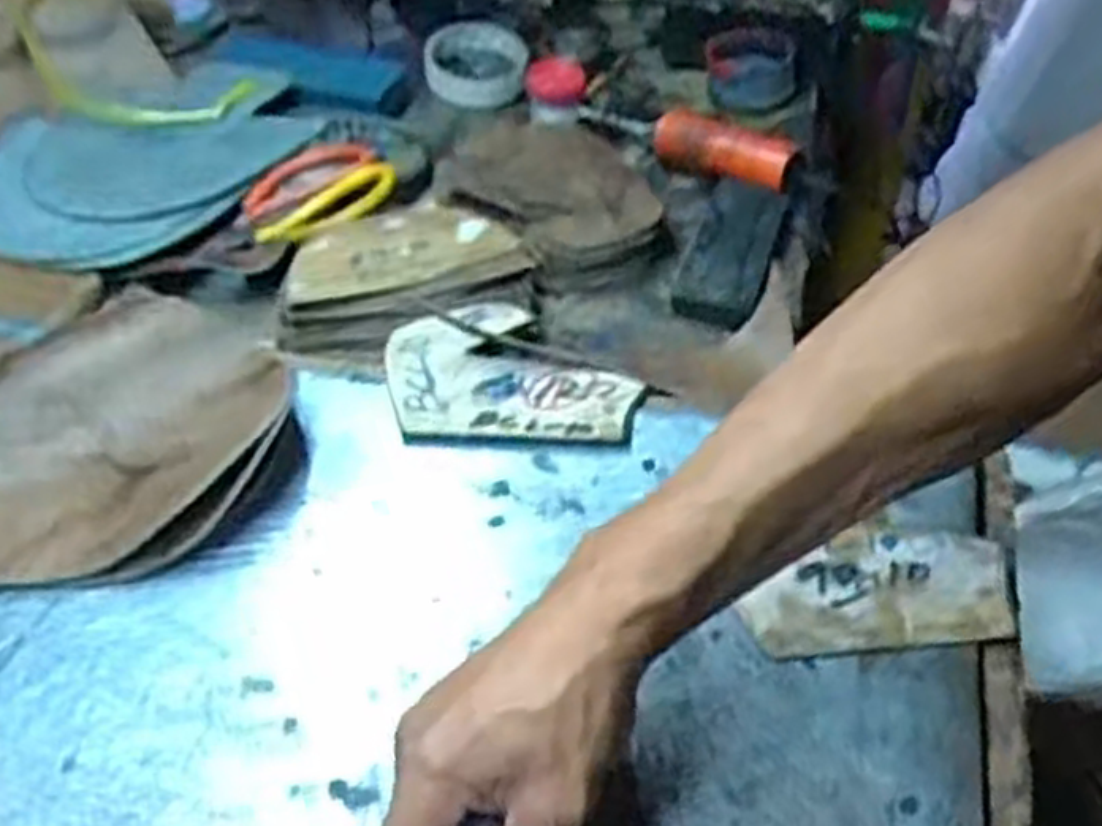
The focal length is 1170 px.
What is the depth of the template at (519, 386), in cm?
65.5
